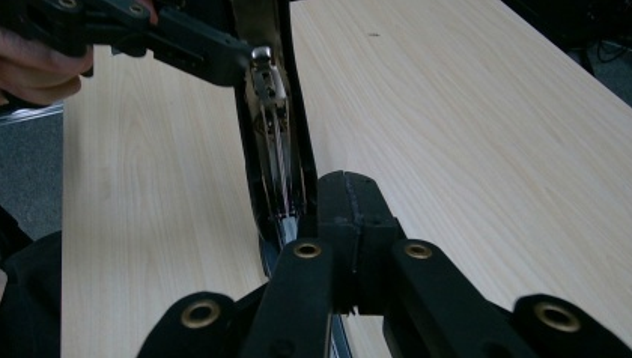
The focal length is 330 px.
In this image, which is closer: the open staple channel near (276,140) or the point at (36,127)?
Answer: open staple channel near (276,140)
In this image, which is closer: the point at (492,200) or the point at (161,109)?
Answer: point at (492,200)
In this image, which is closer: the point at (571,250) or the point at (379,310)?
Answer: point at (379,310)
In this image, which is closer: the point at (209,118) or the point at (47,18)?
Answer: point at (47,18)
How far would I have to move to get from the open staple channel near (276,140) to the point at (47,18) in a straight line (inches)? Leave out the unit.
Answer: 4
